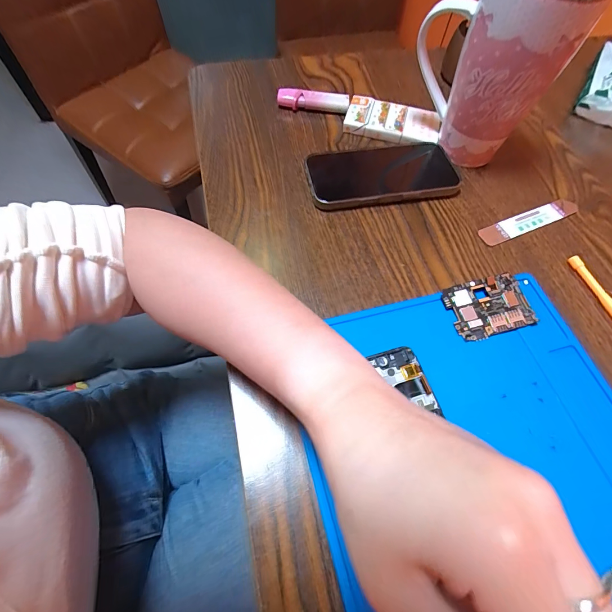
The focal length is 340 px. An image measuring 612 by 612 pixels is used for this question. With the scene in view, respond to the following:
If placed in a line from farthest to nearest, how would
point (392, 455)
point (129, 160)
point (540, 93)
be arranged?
point (129, 160) → point (540, 93) → point (392, 455)

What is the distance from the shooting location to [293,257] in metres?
0.297

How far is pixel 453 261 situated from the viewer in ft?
0.998

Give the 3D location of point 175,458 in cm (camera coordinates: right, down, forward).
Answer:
(-15.4, 17.9, 39.9)

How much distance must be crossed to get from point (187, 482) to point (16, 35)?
111.2 centimetres

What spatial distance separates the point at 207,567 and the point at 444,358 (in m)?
0.279

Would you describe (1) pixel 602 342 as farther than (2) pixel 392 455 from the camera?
Yes

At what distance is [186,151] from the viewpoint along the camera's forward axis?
2.654ft

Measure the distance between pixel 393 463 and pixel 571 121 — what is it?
20.65 inches

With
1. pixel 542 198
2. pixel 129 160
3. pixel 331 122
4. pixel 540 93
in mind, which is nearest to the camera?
pixel 540 93

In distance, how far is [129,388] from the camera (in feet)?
1.395

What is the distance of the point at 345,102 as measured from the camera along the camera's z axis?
0.395 m

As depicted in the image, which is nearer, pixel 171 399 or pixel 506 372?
pixel 506 372

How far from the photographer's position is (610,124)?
1.356 feet

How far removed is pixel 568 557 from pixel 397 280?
216 mm

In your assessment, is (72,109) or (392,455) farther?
(72,109)

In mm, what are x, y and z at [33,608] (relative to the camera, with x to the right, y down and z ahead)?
(-148, 164, 184)

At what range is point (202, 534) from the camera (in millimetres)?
317

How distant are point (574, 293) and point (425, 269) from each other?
5.11 inches

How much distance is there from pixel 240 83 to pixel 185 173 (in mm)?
431

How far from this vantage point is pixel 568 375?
254mm

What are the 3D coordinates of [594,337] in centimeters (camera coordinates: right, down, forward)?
(23.4, 2.6, 27.4)

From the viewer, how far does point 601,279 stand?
300 mm
